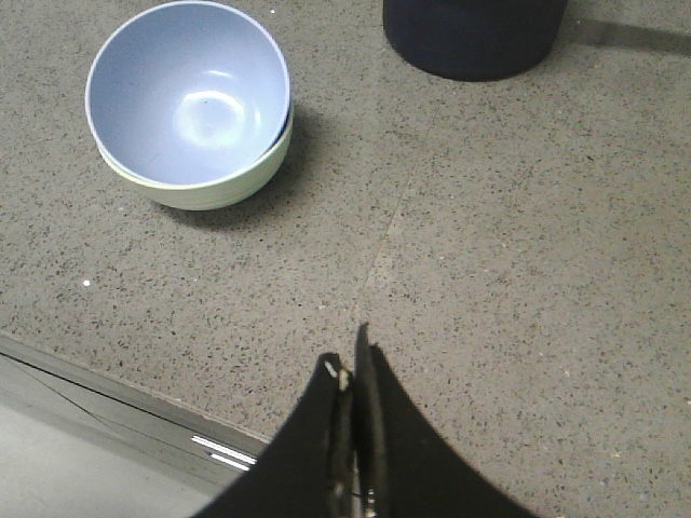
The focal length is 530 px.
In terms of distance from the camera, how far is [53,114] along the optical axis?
0.451m

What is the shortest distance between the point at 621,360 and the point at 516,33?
0.256 meters

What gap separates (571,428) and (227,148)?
0.966 ft

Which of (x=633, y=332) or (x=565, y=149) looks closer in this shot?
(x=633, y=332)

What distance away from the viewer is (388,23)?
471 mm

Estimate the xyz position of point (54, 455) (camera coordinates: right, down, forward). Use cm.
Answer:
(-56.0, 40.8, 104.5)

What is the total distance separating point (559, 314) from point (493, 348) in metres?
0.049

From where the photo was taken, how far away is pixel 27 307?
35.1 centimetres

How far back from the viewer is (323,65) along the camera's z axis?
0.475 m

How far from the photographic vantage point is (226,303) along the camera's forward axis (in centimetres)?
34.6

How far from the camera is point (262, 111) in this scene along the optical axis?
1.271 feet

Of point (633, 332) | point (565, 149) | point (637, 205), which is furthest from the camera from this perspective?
point (565, 149)

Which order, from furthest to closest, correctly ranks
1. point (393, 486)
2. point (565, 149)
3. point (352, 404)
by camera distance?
1. point (565, 149)
2. point (352, 404)
3. point (393, 486)

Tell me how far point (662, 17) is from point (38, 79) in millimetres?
570

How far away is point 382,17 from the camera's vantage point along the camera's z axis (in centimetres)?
51.0

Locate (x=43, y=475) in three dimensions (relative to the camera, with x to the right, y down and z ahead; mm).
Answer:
(-571, 438, 1025)

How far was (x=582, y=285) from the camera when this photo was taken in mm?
344

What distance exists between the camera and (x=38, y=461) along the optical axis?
40.99 inches

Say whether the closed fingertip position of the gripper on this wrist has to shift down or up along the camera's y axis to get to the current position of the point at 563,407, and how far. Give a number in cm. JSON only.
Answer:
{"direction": "down", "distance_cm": 5.9}

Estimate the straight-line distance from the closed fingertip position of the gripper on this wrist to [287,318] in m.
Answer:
0.226

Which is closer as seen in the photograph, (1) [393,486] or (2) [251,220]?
(1) [393,486]

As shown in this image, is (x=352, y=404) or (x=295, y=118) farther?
(x=295, y=118)

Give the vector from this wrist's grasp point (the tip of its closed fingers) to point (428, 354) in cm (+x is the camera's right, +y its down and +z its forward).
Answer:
(4.9, 3.3, 20.6)

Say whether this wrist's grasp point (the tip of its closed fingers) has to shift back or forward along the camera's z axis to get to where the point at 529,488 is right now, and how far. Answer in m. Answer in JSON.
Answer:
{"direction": "forward", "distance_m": 0.163}

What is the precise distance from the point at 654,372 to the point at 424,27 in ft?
0.979

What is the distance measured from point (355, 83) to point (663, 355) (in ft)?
1.006

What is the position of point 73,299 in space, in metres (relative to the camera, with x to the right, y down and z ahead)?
(-0.176, 0.035, 0.352)
